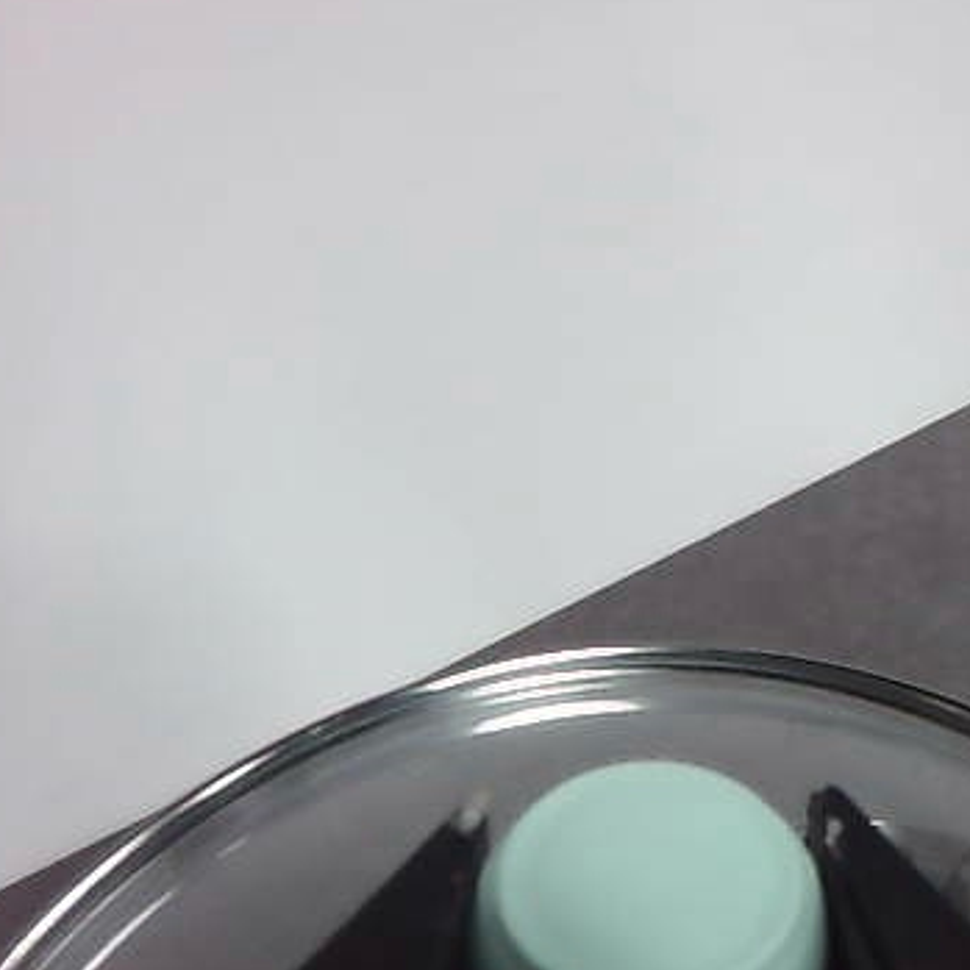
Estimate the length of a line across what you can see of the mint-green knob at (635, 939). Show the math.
Physical size ≈ 2.8 cm
Endpoints: (476, 939), (824, 939)
Size in the image = 824 − 476 = 348 px
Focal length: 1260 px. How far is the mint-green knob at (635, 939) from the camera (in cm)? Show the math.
Depth = focal length × physical size ÷ size in the image = 1260 × 2.8 ÷ 348 = 10.1 cm
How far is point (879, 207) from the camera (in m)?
0.889
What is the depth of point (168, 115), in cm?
56.5
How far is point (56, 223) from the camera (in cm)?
55.3
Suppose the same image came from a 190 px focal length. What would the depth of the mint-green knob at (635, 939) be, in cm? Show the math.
Depth = focal length × physical size ÷ size in the image = 190 × 2.8 ÷ 348 = 1.5 cm
